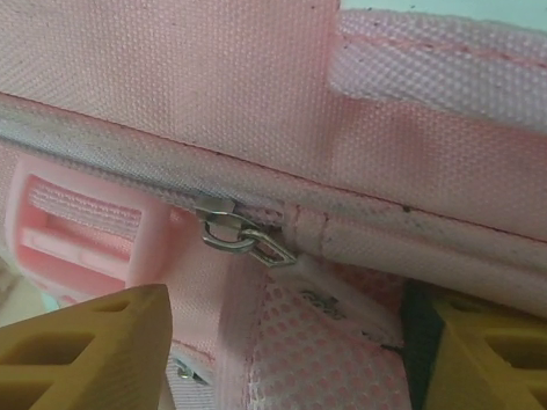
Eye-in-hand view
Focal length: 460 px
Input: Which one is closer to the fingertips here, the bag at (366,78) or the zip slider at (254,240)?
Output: The zip slider
